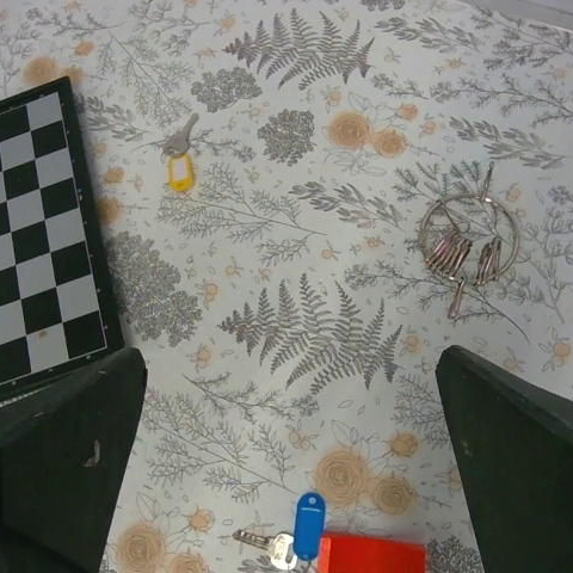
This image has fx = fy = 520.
Would panning the wrist camera slightly left bring the yellow tag located at (x=182, y=170) nearer the image centre? Format: JSON
Answer:
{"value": "yes"}
Always grabbing the rightmost remaining item in view, which of the blue-capped key located at (x=308, y=531) or the yellow tag located at (x=182, y=170) gets picked second? Format: JSON
Answer:
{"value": "the yellow tag"}
Trimming the picture strip by strip from its bottom, does the yellow tag located at (x=182, y=170) survive longer than the blue-capped key located at (x=308, y=531)? Format: JSON
Answer:
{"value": "yes"}
Suppose the photo is turned upside down. Does the blue-capped key located at (x=308, y=531) end up nearer the bottom than the yellow tag located at (x=182, y=170)? Format: JSON
Answer:
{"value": "no"}
